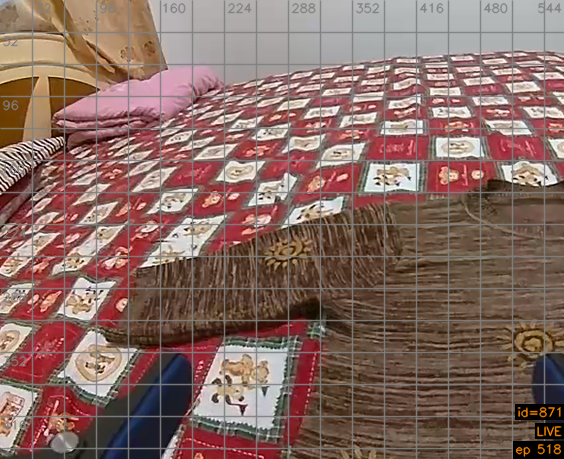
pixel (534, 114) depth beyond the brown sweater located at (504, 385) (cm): 40.9
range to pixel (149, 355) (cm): 37.2
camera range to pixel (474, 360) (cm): 26.4
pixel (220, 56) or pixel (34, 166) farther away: pixel (220, 56)
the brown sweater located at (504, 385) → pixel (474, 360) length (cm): 3.2
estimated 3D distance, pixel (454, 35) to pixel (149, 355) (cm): 220.4
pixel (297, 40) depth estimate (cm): 211.7
